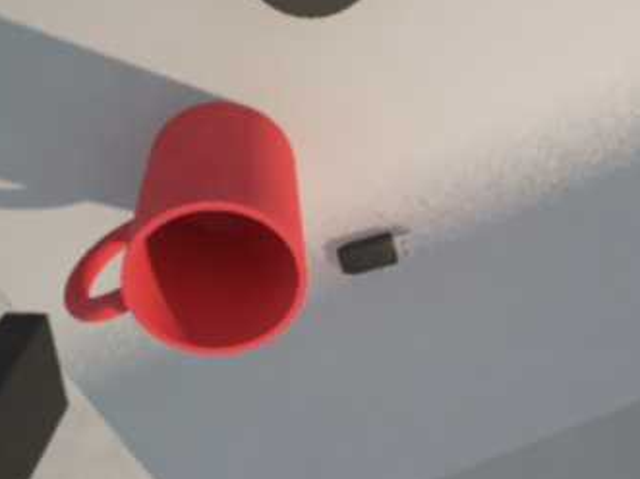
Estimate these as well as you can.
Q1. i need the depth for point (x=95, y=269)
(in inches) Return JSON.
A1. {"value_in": 14.0}

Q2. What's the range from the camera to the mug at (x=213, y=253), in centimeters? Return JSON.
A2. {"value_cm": 37.4}

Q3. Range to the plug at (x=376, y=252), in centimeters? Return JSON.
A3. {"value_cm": 40.2}

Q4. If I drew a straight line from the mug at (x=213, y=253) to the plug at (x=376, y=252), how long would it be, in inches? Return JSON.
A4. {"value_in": 3.1}

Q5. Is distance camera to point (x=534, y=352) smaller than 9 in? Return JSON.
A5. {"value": false}

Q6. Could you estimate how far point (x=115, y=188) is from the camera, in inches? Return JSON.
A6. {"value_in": 15.1}

